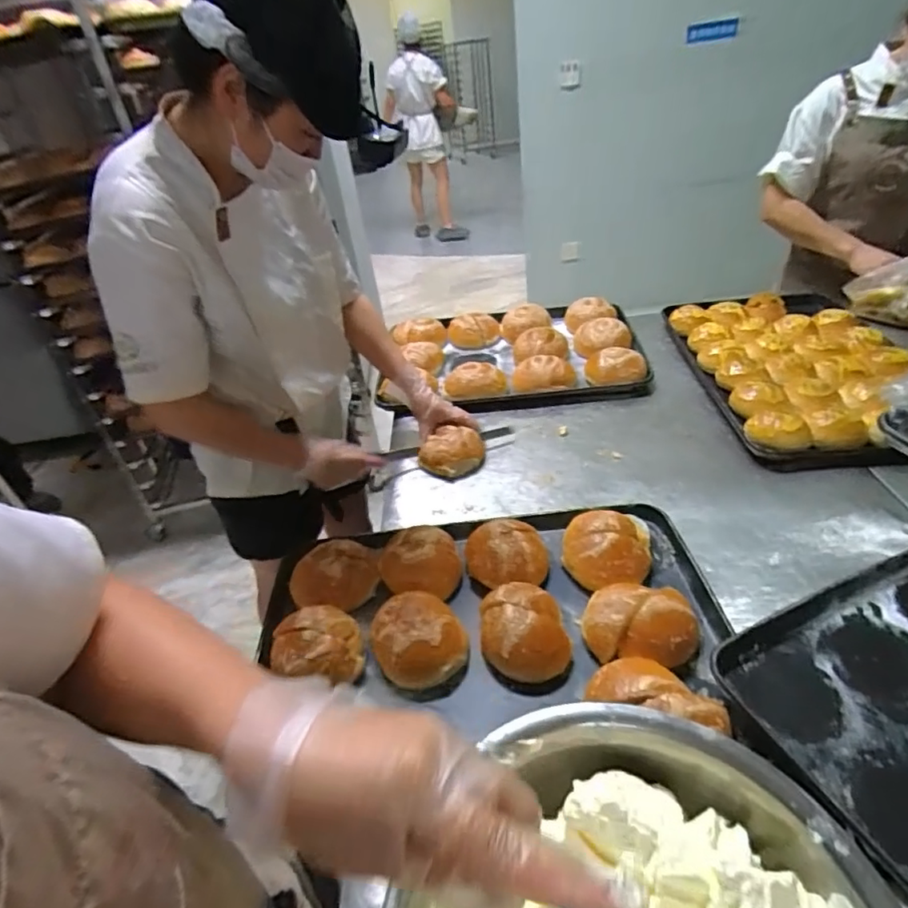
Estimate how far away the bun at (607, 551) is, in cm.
80.2
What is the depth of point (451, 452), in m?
1.009
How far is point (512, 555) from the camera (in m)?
0.781
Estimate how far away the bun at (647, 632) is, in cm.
69.3
